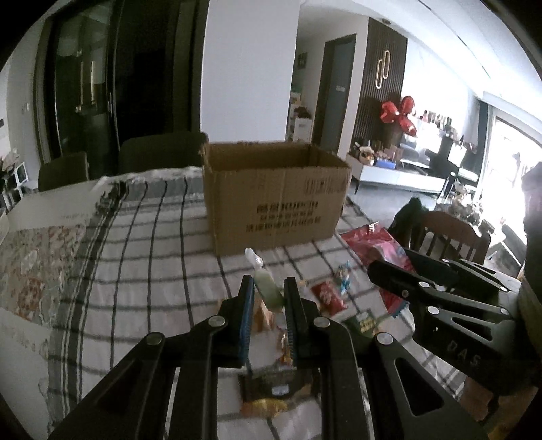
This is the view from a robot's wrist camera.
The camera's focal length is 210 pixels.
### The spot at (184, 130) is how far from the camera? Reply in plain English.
The camera is 1.30 metres from the spot at (184, 130).

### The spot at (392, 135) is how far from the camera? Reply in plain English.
The camera is 2.10 metres from the spot at (392, 135).

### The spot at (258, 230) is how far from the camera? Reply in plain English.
The camera is 0.32 metres from the spot at (258, 230).

